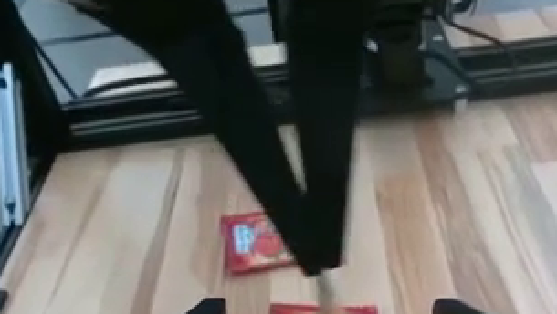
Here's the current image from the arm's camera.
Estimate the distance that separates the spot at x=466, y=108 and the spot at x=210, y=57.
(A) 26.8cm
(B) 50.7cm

B

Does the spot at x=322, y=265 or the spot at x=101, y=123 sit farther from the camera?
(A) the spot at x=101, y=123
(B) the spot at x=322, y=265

A

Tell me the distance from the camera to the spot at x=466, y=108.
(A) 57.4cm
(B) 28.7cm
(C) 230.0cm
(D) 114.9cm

A

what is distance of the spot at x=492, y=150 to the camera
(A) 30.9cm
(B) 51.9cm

B

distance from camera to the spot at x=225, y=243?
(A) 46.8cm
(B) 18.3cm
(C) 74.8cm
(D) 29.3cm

A

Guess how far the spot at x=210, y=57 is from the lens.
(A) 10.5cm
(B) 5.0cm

A

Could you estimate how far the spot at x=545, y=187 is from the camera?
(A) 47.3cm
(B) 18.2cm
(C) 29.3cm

A

